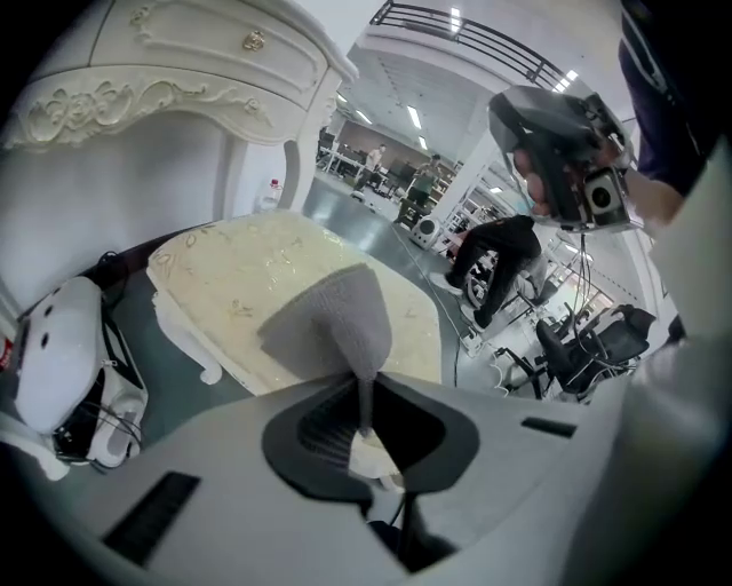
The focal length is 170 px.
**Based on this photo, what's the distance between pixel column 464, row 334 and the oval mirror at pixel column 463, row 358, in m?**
not in view

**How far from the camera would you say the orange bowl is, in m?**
no orange bowl in this image

**which one closer to camera, pixel column 500, row 319 or pixel column 456, row 353?**
pixel column 456, row 353

**what is distance of pixel column 454, row 401 to the camera
Use m.**
around 0.065 m

**Locate the cloth and estimate the distance from the camera (m).**
column 326, row 326, 0.104 m

